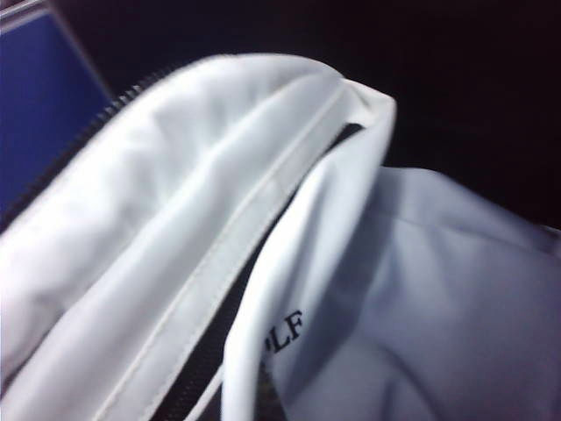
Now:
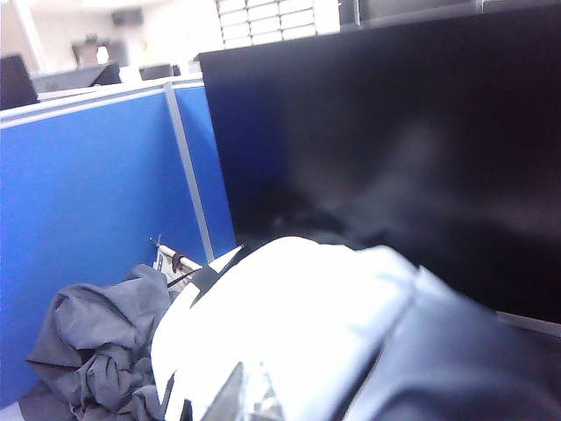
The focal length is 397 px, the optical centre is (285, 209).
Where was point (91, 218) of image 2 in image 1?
out of view
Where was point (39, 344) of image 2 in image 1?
out of view
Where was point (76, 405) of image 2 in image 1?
out of view
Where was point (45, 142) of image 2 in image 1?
out of view
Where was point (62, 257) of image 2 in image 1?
out of view
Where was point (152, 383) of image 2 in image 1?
out of view
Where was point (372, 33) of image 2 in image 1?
out of view
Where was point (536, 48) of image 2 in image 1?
out of view
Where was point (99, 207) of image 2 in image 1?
out of view
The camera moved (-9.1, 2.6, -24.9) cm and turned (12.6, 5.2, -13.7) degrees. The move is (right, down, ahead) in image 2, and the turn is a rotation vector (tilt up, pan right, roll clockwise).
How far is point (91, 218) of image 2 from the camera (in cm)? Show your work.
Same point in image 1: out of view, so can't triangulate
Depth: about 72.6 cm
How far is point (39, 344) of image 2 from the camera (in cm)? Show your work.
Same point in image 1: out of view, so can't triangulate
Depth: about 57.3 cm
